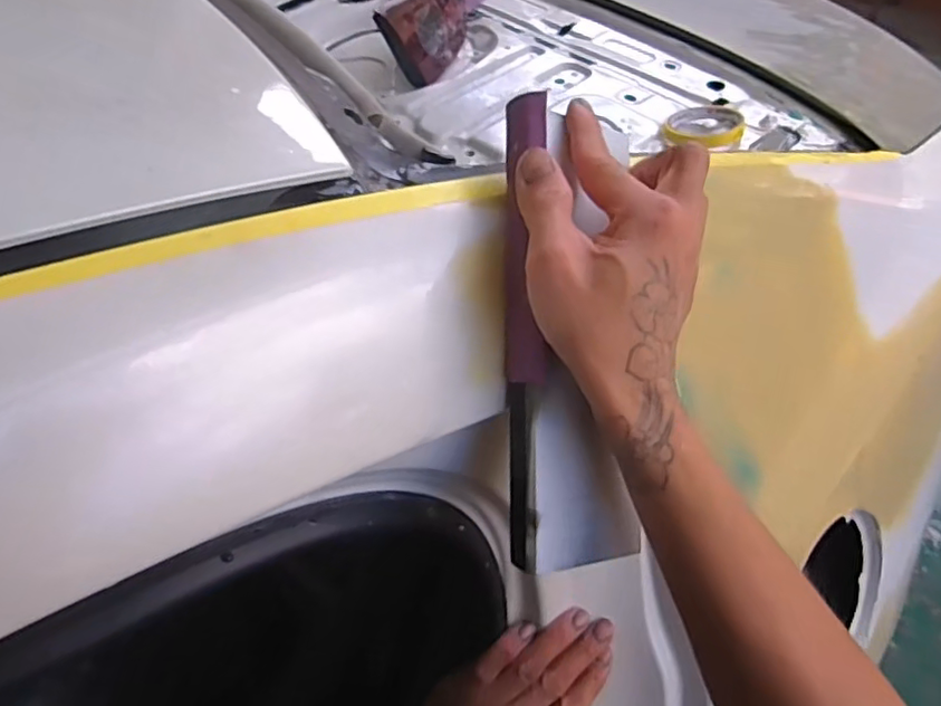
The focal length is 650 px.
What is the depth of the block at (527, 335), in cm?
32.0
